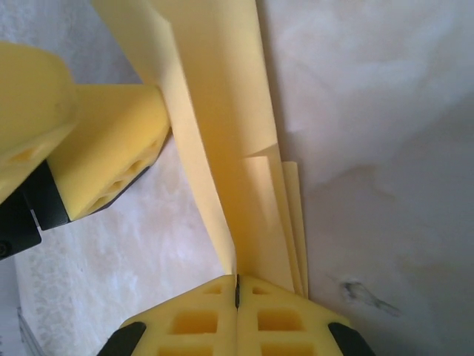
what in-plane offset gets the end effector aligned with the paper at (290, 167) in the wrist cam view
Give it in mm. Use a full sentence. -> For the TCP to aim directly at the paper at (290, 167), the required in-plane correction is 14 mm to the right and 42 mm up.
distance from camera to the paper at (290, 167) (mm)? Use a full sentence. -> Relative to the camera, the paper at (290, 167) sits at a depth of 78 mm.
